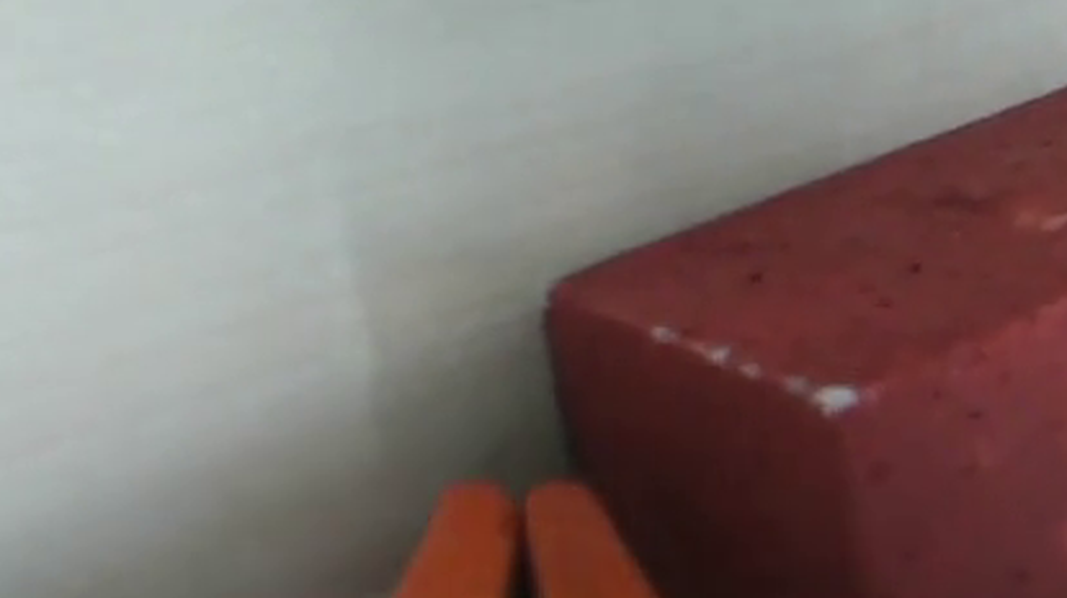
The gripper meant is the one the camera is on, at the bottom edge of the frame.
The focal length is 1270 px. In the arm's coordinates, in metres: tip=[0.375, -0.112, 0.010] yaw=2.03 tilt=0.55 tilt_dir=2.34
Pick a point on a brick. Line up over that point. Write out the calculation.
Brick: pixel (954, 431)
Going straight down, the gripper lands at: (442, 522)
Error right in the picture: about 0.016 m
Error up in the picture: about 0.022 m
Picture right, in the arm's axes = (cos(yaw), sin(yaw)) = (cos(2.03), sin(2.03)) = (-0.443, 0.896)
Picture up, in the arm's axes = (-sin(yaw), cos(yaw)) = (-0.896, -0.443)
Move = error right * picture right + error up * picture up = 0.016 * (-0.443, 0.896) + 0.022 * (-0.896, -0.443) = (-0.027, 0.005) m
Goal = tip + move = (0.375, -0.112) + (-0.027, 0.005) = (0.348, -0.107) m
Length of the move = sqrt((-0.027)^2 + 0.005^2) = 0.027 m
Lined up before the move (within 0.02 m)? 0.027 >= 0.02, so no
